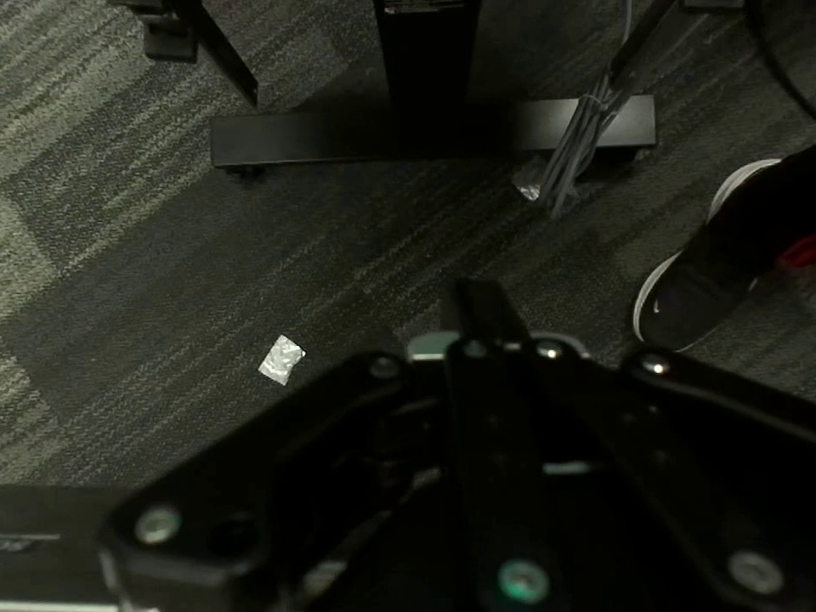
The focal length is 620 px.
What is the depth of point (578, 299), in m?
0.915
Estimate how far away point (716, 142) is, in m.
0.901
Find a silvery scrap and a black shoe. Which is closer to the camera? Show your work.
Silvery scrap: pixel (282, 359), depth ~ 95.0 cm
Black shoe: pixel (699, 297), depth ~ 85.4 cm
Depths: 85.4 < 95.0
Closer to the camera: black shoe
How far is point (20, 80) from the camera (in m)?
0.978
